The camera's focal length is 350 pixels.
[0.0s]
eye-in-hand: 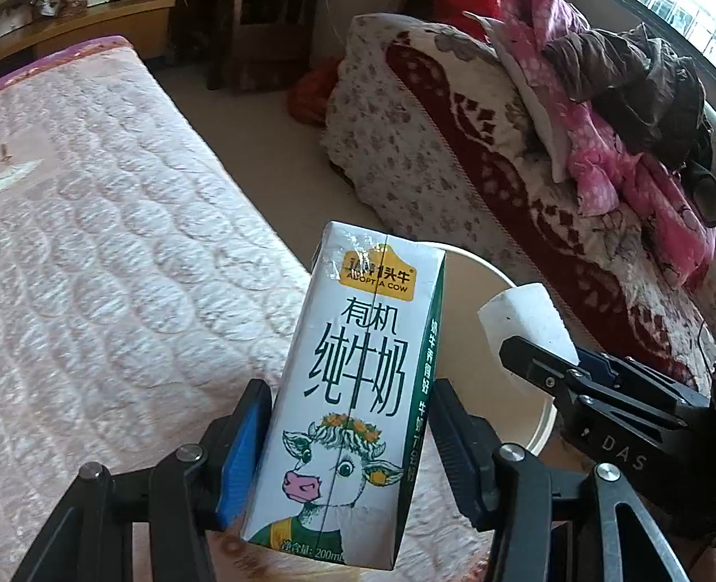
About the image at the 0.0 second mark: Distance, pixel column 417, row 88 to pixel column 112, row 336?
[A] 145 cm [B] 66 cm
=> [B]
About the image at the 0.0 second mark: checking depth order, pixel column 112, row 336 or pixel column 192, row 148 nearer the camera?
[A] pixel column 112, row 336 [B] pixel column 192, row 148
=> [A]
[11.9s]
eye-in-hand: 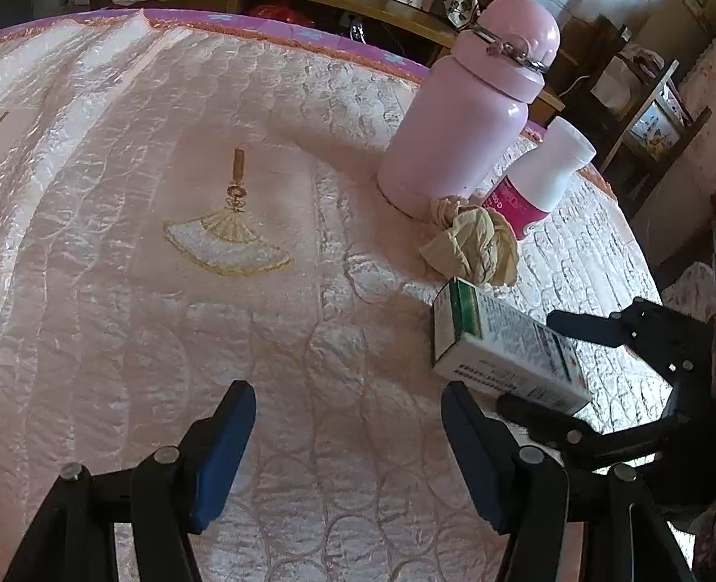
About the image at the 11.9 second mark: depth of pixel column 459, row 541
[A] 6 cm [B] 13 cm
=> [B]
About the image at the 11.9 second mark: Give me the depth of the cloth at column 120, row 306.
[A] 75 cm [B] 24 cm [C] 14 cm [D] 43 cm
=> [C]
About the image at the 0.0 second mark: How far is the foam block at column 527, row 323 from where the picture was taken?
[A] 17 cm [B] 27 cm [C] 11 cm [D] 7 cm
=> [A]
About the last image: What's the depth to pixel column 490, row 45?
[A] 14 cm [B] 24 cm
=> [A]
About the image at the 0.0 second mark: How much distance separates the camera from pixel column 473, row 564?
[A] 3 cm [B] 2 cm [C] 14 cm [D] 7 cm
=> [C]
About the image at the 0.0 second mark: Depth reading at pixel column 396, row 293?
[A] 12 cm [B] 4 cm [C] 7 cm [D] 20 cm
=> [A]
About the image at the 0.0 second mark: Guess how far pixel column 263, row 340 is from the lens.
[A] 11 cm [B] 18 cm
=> [B]
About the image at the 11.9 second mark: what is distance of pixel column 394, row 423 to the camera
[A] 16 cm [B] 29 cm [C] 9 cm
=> [A]
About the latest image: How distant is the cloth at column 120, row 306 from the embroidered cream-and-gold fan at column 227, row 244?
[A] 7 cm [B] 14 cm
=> [A]
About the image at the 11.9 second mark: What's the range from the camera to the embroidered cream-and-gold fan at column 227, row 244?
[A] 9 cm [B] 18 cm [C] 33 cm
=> [B]
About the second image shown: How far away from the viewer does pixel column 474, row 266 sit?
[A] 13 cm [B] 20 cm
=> [B]
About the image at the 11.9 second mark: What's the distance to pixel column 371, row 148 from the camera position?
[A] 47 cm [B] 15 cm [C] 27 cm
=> [C]
